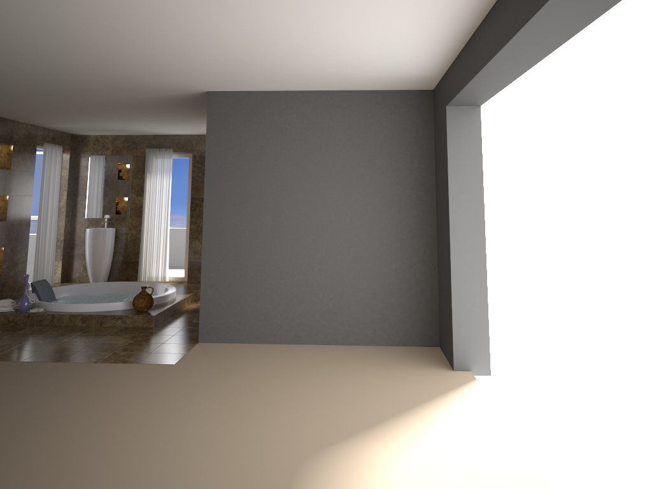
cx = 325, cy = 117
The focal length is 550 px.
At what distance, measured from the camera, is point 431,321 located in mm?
5282

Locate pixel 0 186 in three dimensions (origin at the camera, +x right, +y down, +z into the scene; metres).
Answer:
(-4.48, 0.95, 7.57)

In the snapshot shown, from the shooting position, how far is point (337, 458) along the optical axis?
2.97 meters

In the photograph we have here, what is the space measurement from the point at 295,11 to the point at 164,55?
1.48m

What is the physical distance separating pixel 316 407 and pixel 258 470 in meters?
0.93

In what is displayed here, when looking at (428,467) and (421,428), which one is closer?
(428,467)

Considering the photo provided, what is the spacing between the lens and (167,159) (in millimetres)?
9495

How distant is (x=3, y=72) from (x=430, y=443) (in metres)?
4.54

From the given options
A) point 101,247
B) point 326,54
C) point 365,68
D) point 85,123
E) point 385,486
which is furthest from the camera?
point 101,247

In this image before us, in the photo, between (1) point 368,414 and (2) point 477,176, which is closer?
(1) point 368,414

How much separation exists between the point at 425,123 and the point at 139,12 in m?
3.17

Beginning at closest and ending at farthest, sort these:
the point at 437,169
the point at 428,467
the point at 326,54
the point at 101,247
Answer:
the point at 428,467 < the point at 326,54 < the point at 437,169 < the point at 101,247

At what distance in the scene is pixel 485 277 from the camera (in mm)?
4604

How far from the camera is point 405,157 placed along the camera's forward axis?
5.53m

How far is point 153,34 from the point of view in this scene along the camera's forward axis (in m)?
3.77

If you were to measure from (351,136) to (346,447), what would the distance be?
9.85 feet

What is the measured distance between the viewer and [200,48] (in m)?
4.12

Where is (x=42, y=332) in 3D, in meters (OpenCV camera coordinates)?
(-2.96, 2.24, 5.74)

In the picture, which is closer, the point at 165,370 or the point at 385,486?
the point at 385,486

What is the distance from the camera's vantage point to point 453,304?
4585 mm

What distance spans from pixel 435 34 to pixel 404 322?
297 cm

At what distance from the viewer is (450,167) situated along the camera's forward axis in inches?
187

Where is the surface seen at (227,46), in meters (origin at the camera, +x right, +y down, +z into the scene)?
(-0.73, -0.53, 4.08)
